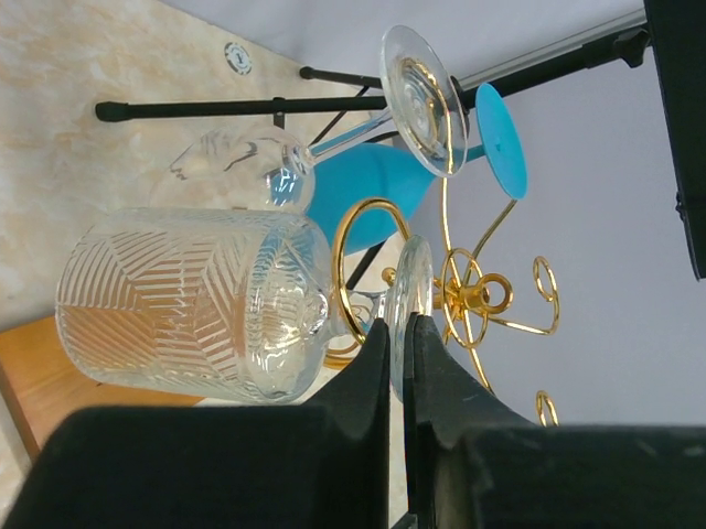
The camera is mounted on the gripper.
[request] Range to point (164, 100)? Use mm. Just the number.
[reply] 520
[request] At what distance from the camera does point (313, 106) appear? Use mm. Just the number.
[reply] 455
[request] Camera-to-point (535, 368) range? Use mm. Just the number.
[reply] 857
[request] closest to cam between point (96, 211) and point (610, 154)?
[reply] point (96, 211)
[request] Estimate depth: point (613, 22). Use mm. Just the number.
[reply] 725
[request] Say the depth of point (317, 83). Use mm. Just the number.
[reply] 753
